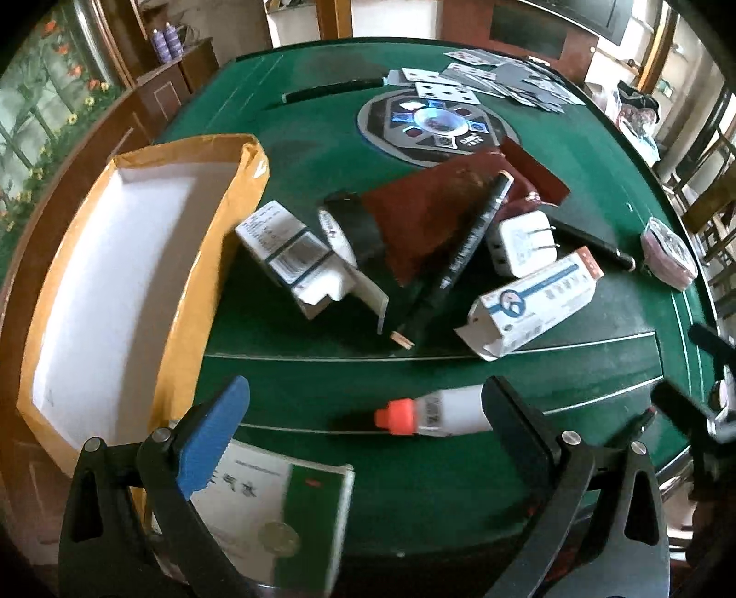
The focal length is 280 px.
The range from the camera to the spot at (x=300, y=258) is 6.4 inches.
The actual distance between the spot at (x=514, y=253) and the spot at (x=486, y=399) is close to 4.3 inches.
Of the two, the spot at (x=596, y=405) and the spot at (x=201, y=421), the farther is the spot at (x=596, y=405).
